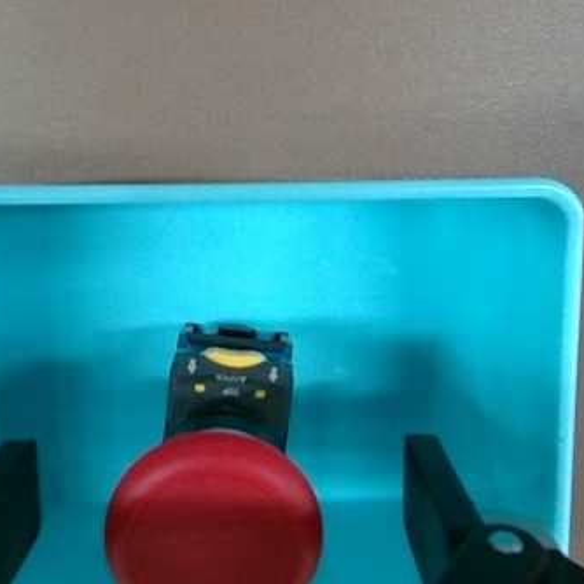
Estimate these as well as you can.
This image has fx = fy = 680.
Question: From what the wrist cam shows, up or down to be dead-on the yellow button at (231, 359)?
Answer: up

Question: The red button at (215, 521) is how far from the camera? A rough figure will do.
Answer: ~11 centimetres

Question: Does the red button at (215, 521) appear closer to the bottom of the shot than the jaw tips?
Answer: yes

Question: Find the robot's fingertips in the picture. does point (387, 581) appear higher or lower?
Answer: lower

